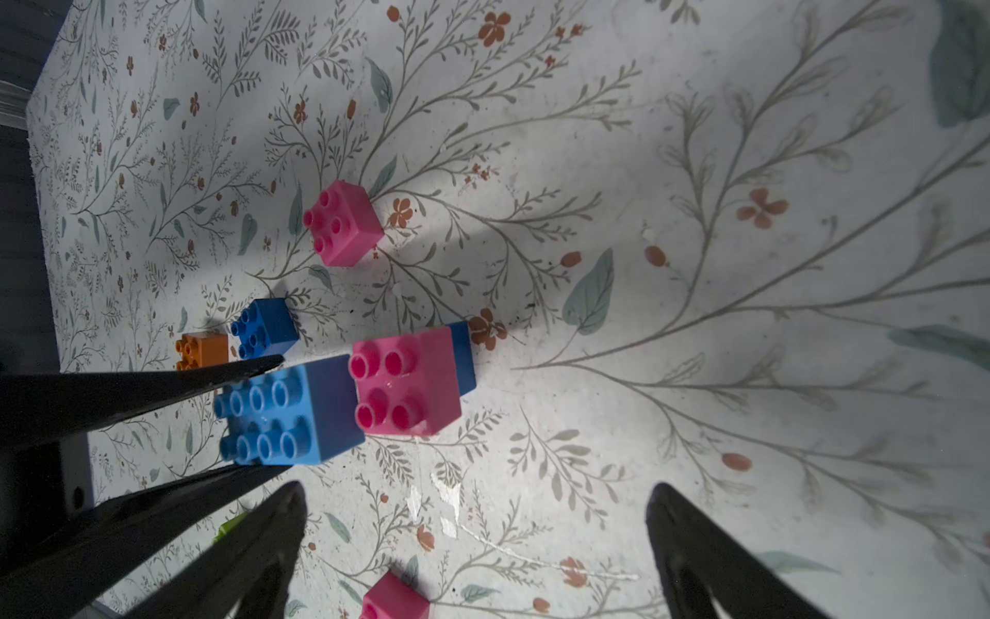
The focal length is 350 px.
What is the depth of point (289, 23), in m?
0.22
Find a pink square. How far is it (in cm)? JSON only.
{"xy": [393, 600], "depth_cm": 18.9}
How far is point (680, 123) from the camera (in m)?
0.12
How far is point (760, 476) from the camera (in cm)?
11.7
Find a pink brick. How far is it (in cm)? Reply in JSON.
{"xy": [342, 220], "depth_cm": 17.6}
